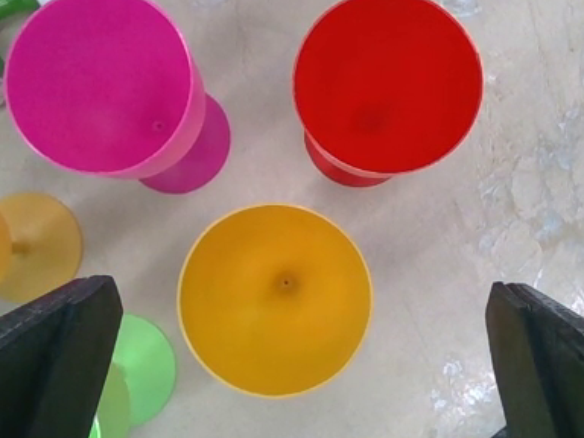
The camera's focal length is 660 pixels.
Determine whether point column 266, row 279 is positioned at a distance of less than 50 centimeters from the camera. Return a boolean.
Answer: True
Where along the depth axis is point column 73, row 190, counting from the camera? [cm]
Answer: About 45.4 centimeters.
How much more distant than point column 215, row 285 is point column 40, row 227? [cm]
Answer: About 12.7 centimeters.
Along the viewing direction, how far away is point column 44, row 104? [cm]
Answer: About 31.0 centimeters.
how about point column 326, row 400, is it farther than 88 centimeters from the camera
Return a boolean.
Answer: False
